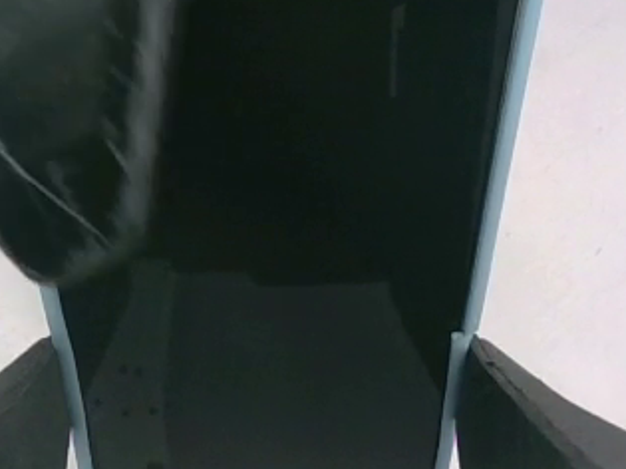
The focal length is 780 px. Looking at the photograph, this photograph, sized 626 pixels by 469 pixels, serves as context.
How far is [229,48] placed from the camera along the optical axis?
0.352 ft

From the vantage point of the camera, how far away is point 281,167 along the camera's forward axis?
11.7 centimetres

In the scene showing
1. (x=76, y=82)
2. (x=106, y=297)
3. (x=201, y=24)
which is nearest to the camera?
(x=76, y=82)

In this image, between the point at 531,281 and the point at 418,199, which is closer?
the point at 418,199

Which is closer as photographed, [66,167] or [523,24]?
[66,167]

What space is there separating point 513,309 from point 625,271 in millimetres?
70

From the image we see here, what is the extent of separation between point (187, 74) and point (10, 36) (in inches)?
1.76

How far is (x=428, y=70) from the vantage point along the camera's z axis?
0.11m

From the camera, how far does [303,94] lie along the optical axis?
111mm

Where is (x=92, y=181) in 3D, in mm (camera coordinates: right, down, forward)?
(-21, -5, 74)

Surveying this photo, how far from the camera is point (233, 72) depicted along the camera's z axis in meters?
0.11

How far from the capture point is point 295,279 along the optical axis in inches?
5.05

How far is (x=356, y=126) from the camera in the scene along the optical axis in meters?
0.12

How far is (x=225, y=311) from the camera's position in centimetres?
13.1

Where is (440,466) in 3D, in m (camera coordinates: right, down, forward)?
(0.026, 0.047, 0.156)

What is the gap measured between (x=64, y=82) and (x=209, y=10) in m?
0.04

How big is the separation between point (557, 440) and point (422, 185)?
0.143 ft
